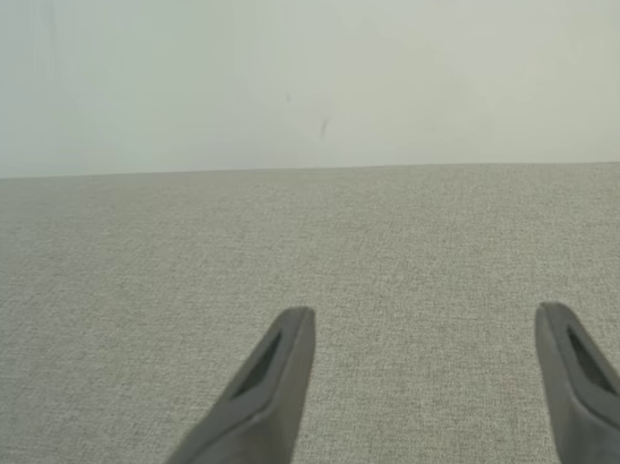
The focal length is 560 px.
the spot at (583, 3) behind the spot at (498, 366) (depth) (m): 0.29
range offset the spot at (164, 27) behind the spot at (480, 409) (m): 0.43
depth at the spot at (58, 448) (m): 0.25
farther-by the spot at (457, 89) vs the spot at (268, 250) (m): 0.23
